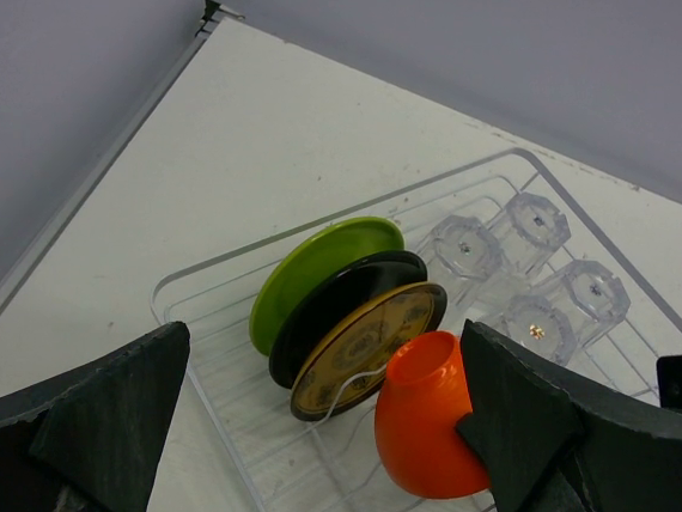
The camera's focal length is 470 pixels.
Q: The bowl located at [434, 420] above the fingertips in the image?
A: No
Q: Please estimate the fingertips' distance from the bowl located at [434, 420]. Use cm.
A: Roughly 13.3 cm
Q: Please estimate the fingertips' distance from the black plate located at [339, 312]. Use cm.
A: Roughly 17.1 cm
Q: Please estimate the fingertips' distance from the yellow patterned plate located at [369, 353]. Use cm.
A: Roughly 22.1 cm
